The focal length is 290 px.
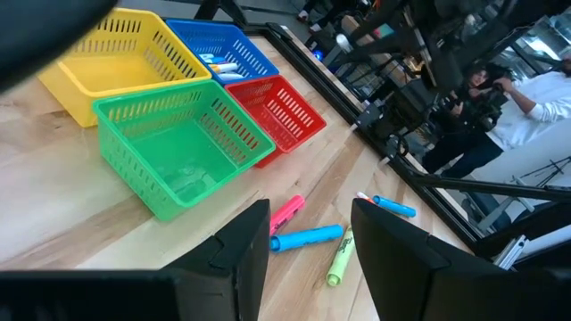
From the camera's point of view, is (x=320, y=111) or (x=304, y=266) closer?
(x=304, y=266)

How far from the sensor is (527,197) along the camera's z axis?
582mm

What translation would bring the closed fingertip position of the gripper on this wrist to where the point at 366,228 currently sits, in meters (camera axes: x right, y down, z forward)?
(0.015, 0.002, -0.018)

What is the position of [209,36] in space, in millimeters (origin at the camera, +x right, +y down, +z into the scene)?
(-122, -199, 450)

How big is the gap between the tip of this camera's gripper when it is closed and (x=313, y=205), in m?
0.305

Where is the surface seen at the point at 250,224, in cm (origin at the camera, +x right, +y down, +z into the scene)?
(-1.1, 1.7, 8.2)

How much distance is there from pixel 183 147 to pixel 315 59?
58.8cm

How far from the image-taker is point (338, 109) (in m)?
0.686

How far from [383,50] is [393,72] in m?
1.555

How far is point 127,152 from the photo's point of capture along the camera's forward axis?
22.4cm

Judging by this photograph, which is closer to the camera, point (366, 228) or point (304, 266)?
point (366, 228)

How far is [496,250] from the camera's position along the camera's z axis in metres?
0.644

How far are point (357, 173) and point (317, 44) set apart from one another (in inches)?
86.50

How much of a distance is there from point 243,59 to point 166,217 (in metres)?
0.325

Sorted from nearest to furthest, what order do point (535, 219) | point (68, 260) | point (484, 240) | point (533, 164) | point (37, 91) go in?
point (68, 260) < point (37, 91) < point (535, 219) < point (484, 240) < point (533, 164)

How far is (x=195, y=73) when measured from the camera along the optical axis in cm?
34.8

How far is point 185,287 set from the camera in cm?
3.7

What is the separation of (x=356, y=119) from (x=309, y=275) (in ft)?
1.450

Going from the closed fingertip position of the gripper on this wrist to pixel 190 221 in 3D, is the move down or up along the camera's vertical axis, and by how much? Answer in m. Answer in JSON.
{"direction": "down", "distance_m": 0.037}

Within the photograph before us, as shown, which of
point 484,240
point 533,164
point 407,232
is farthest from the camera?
point 533,164

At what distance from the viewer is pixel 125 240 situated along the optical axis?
23.1 centimetres

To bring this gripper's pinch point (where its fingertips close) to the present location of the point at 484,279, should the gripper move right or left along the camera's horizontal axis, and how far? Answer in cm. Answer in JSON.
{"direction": "right", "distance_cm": 2.1}

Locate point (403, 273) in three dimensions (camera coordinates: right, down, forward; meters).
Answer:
(0.028, 0.027, 0.070)

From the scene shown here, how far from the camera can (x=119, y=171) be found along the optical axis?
25.2 centimetres

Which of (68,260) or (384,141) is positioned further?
(384,141)

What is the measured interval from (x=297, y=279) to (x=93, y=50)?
1.102 feet

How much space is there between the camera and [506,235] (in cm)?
63.0
